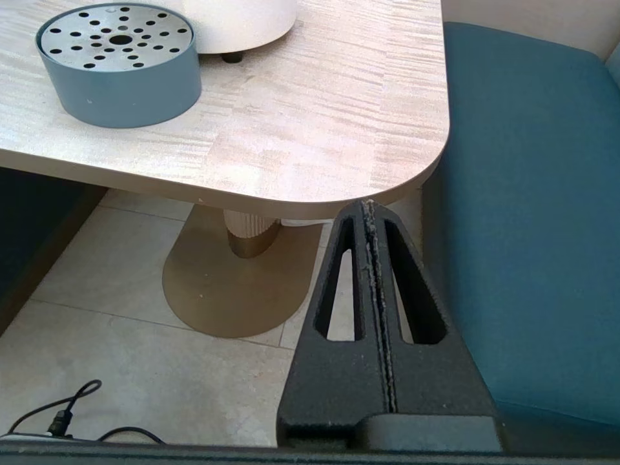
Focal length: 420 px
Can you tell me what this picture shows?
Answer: A black gripper is held in front of a light wood-topped table with a rounded corner, with a round blue-grey container with a perforated top on it, a teal padded bench to the right and pale floor tiles below.
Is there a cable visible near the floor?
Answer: Yes, a black cable is visible at the lower left.
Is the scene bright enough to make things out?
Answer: Yes, the scene is lit well enough to make out the table, bench and floor clearly.
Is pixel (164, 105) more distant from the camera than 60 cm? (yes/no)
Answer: no
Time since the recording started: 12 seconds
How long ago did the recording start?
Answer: The recording started 12 seconds ago.
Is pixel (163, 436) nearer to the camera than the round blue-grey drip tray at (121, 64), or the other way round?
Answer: the round blue-grey drip tray at (121, 64)
